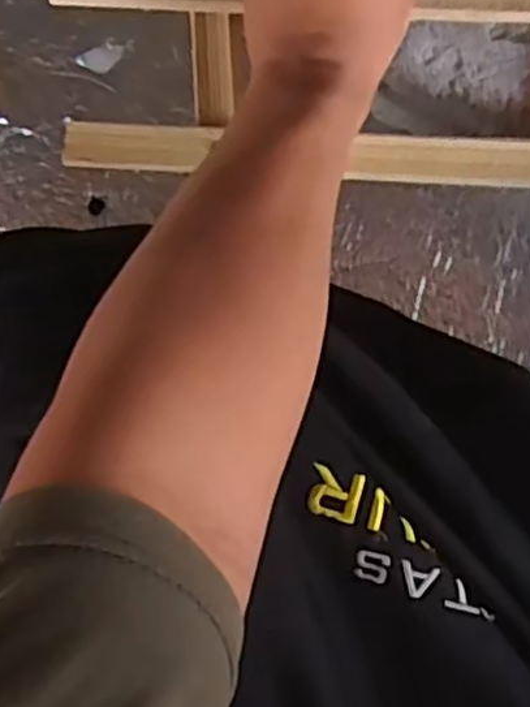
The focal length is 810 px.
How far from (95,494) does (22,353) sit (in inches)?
4.94

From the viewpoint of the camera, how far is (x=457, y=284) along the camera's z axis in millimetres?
519

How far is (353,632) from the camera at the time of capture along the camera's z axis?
338 mm

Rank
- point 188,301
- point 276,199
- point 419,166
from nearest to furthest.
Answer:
1. point 188,301
2. point 276,199
3. point 419,166

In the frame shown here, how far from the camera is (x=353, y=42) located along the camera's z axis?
1.232 ft

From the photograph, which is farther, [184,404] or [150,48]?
[150,48]

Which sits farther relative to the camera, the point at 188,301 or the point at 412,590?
the point at 412,590

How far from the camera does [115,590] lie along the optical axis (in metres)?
0.19

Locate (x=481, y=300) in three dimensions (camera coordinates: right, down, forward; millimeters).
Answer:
(132, -32, 516)

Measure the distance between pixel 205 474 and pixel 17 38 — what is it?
42.6 centimetres

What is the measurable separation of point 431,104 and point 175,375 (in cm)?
27.3

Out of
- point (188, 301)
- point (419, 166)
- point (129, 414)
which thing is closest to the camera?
point (129, 414)

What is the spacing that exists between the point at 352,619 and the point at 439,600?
0.119 feet

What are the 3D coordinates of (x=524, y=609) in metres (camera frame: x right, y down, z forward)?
(0.108, 0.108, 0.348)

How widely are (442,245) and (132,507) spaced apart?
14.30 inches

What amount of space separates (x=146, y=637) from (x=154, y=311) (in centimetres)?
10.7

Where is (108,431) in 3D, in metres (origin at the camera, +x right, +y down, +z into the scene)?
(-0.044, 0.022, 0.223)

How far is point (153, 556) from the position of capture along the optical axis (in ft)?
0.66

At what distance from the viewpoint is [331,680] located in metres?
0.33

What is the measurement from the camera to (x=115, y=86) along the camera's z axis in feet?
1.77

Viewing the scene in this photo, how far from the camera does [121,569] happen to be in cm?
19.5

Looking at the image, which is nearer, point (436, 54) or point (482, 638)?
point (482, 638)

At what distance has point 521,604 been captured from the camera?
0.35 m
